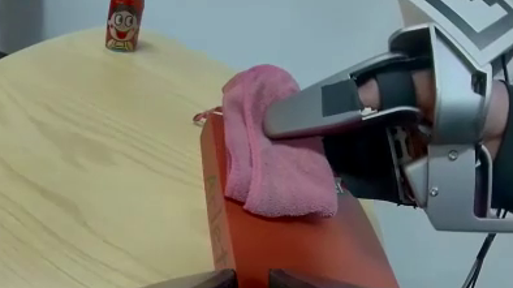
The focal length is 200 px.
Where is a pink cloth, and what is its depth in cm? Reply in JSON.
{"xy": [272, 154], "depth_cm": 14.0}
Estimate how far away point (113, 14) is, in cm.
20.2
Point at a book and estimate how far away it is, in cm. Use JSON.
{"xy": [307, 240], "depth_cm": 14.3}
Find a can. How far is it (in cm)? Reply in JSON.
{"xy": [125, 20], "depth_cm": 21.4}
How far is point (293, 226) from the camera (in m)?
0.145
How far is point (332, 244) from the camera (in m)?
0.148
